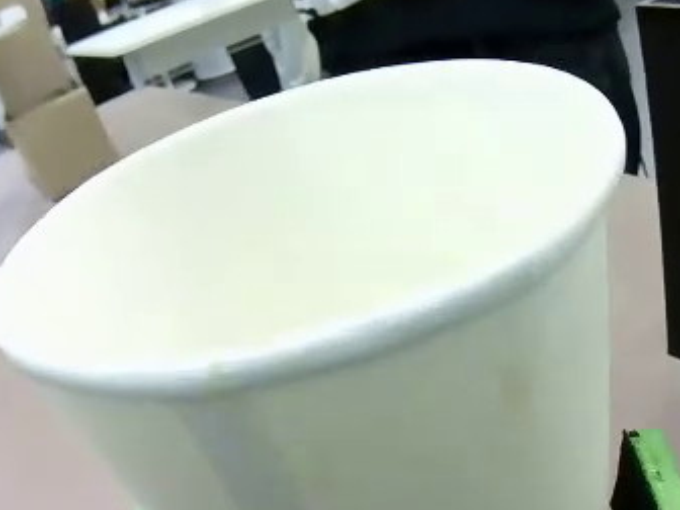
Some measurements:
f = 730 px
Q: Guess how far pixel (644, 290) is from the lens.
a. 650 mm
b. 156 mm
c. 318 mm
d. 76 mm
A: c. 318 mm
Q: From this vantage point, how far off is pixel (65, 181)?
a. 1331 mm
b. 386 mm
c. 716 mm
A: c. 716 mm
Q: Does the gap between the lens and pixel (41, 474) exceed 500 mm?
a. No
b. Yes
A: a. No
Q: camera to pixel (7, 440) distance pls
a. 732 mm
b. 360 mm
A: b. 360 mm
